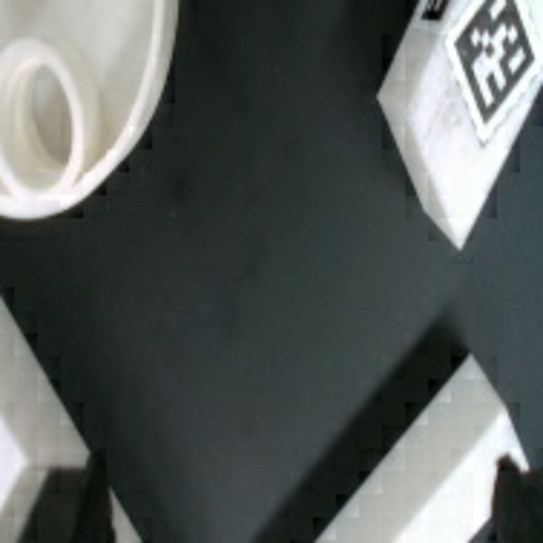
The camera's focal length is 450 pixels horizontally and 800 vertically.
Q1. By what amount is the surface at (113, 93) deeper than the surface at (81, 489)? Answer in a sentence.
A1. From the viewpoint, the surface at (113, 93) is farther than the surface at (81, 489) by approximately 0.102 meters.

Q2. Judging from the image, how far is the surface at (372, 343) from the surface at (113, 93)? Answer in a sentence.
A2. A string stretched from the surface at (372, 343) to the surface at (113, 93) would measure 0.124 meters.

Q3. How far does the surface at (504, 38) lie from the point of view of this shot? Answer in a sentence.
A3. The depth of the surface at (504, 38) is 0.150 meters.

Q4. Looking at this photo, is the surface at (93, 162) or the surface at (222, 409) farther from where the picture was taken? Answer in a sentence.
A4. Of the surface at (93, 162) and the surface at (222, 409), the camera is farther from the surface at (222, 409).

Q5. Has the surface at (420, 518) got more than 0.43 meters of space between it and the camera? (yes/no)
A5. no

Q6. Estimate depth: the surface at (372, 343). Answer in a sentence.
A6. The distance between the lens and the surface at (372, 343) is 0.205 meters.

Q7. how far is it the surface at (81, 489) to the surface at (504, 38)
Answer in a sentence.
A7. The real-world distance between the surface at (81, 489) and the surface at (504, 38) is approximately 0.146 meters.

